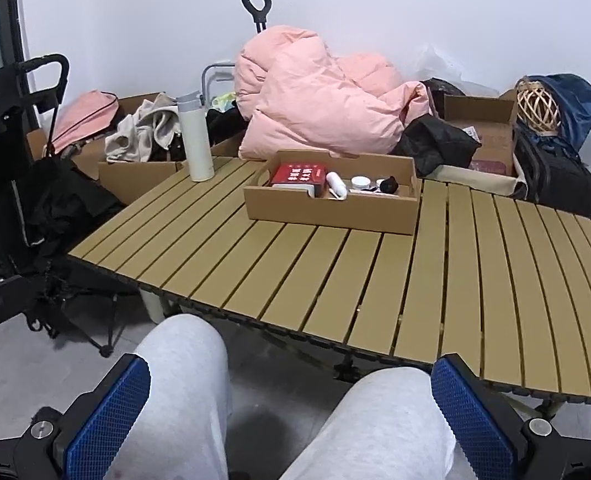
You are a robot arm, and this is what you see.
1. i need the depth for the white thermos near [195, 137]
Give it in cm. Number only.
76.6
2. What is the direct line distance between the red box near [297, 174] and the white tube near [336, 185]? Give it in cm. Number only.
9.1
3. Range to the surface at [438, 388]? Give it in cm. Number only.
10.6
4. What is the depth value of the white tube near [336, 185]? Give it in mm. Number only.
701
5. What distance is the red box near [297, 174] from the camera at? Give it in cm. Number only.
73.2
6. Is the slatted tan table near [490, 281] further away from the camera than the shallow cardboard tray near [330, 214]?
no
